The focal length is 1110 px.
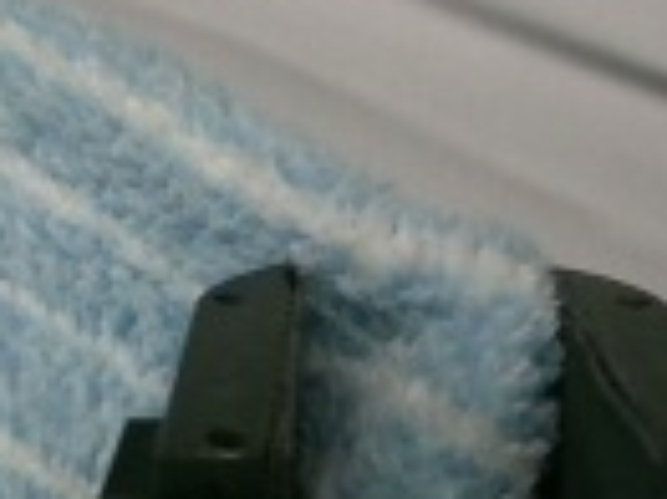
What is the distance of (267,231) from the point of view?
0.103 metres

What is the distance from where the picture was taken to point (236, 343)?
3.29 inches

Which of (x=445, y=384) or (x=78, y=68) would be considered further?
(x=78, y=68)

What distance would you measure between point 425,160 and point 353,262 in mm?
40

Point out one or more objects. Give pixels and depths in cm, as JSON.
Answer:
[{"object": "fluffy cloth", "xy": [425, 369], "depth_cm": 9.3}]

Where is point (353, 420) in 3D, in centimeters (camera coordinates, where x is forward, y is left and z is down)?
(9.3, -0.2, 1.4)

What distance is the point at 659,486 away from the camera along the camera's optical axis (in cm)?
7.0

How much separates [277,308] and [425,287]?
0.044 feet

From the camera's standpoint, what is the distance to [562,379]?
0.289ft

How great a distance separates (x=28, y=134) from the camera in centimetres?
12.5

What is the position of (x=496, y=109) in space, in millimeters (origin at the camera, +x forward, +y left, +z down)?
(136, -20, -17)

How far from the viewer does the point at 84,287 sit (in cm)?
10.9

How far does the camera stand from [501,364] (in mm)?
90

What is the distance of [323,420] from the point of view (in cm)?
9.4

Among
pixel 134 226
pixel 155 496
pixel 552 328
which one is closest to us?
pixel 155 496

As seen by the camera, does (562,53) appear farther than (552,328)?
Yes
